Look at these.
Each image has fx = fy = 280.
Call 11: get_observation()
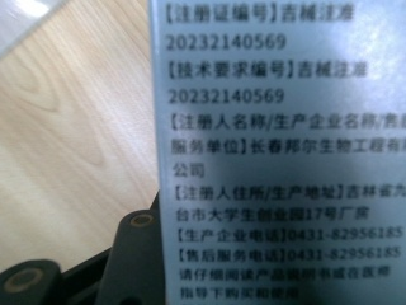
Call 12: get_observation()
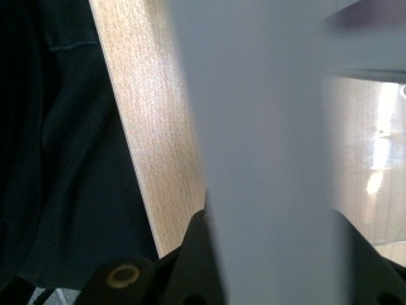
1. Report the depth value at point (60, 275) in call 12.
8.5 inches
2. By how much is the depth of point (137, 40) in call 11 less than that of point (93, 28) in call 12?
1.0 inches
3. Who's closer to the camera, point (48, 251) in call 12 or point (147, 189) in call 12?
Point (147, 189) in call 12
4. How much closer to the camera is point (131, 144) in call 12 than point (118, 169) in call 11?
1.4 inches
